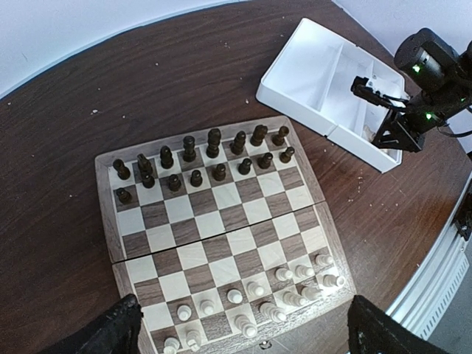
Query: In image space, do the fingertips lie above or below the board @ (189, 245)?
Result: below
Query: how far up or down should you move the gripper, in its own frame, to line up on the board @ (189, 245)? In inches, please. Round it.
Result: 4 down
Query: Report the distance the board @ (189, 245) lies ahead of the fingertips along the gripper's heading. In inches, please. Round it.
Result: 6
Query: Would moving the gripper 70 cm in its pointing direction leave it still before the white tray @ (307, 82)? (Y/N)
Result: N
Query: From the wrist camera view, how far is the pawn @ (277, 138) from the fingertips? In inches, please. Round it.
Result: 11
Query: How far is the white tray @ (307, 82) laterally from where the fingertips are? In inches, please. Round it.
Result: 5 right
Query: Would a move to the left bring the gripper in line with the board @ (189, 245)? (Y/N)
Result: Y
